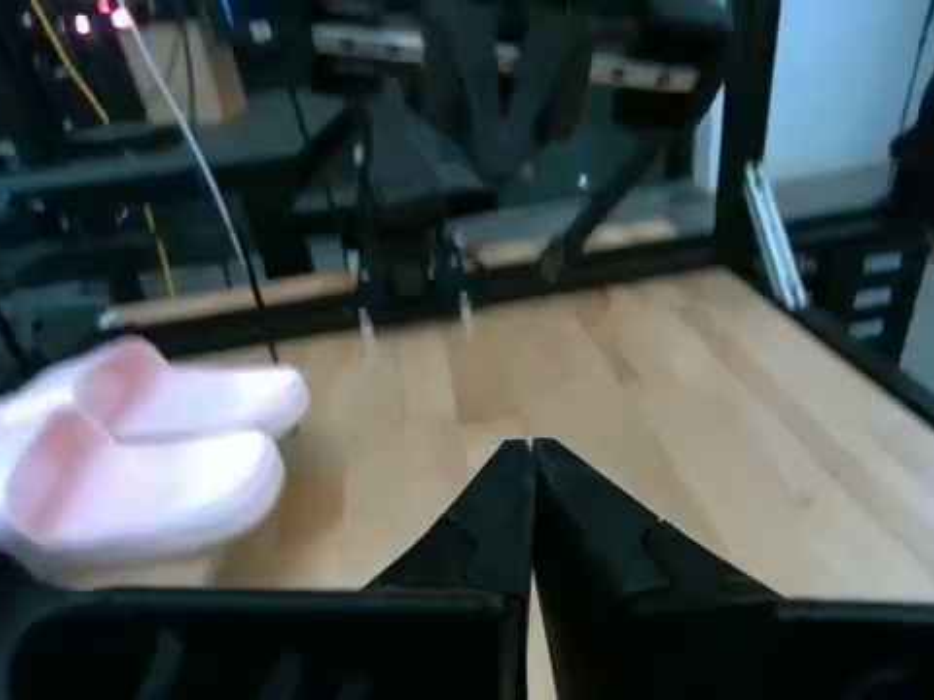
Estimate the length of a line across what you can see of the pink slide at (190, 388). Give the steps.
Real size: about 21.9 cm
Endpoints: (6, 395), (304, 384)
Size in pixels = sqrt((304 - 6)^2 + (395 - 384)^2) = 298 px
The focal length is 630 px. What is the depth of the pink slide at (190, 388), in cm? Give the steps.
Depth = focal length * real size / size in pixels = 630 * 21.9 / 298 = 46.3 cm
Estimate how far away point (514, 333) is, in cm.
63.9
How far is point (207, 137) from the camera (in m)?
1.017
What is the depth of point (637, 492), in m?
0.427
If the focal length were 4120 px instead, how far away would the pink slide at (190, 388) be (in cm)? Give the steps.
Depth = focal length * real size / size in pixels = 4120 * 21.9 / 298 = 302.8 cm
